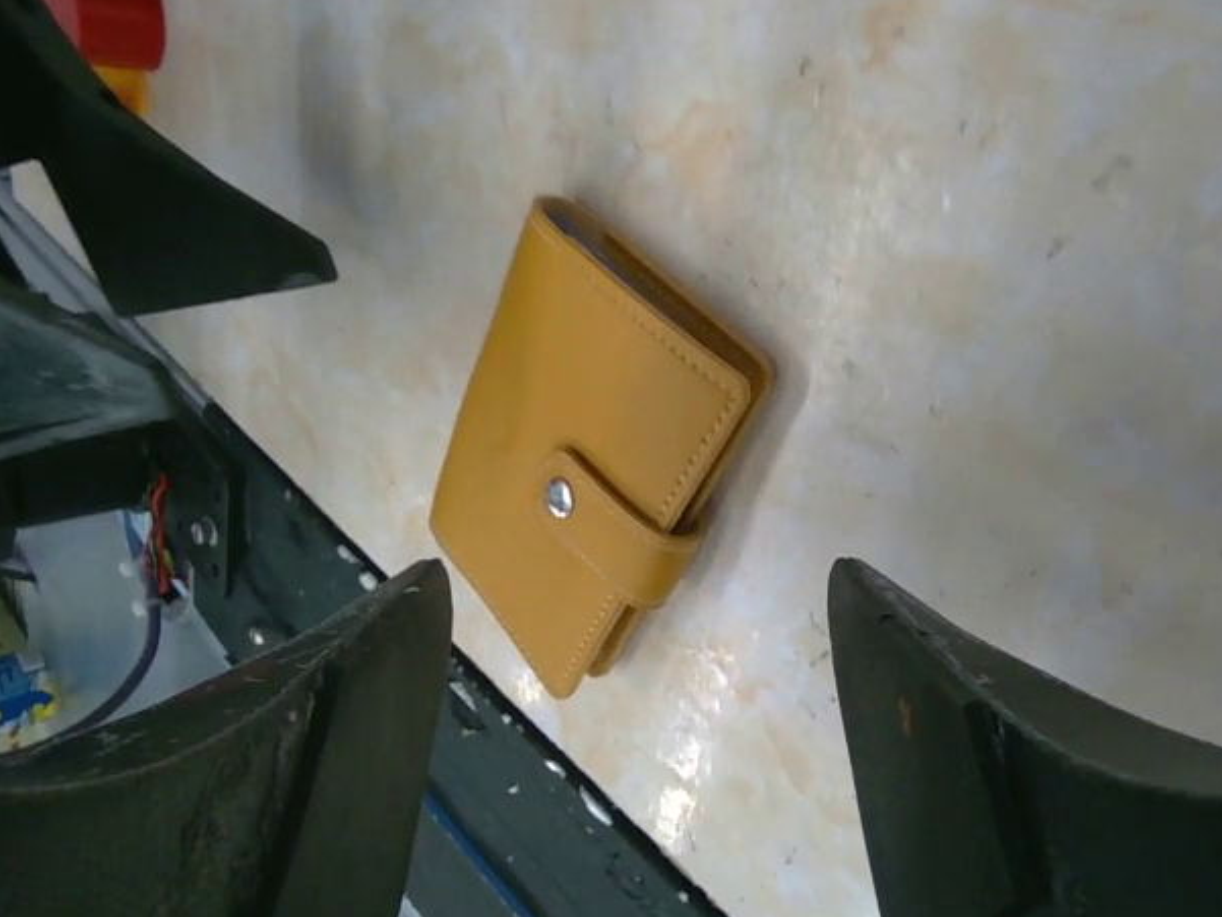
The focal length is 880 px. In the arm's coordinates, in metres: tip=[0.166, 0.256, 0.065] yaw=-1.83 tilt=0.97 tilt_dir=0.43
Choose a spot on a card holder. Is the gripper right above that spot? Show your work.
Card holder: pixel (617, 389)
Going straight down, the gripper lands at: (814, 520)
Gap right in the image ≈ -0.041 m
Gap up in the image ≈ 0.026 m
Image right, in the arm's axes = (cos(yaw), sin(yaw)) = (cos(-1.83), sin(-1.83)) = (-0.256, -0.967)
Image up, in the arm's axes = (-sin(yaw), cos(yaw)) = (0.967, -0.256)
Move = gap right × image right + gap up × image up = -0.041 × (-0.256, -0.967) + 0.026 × (0.967, -0.256) = (0.036, 0.033) m
Goal = tip + move = (0.166, 0.256) + (0.036, 0.033) = (0.202, 0.289) m
Distance to move = √(0.036² + 0.033²) = 0.049 m
Lined up (within 0.02 m)? 0.049 ≥ 0.02, so no
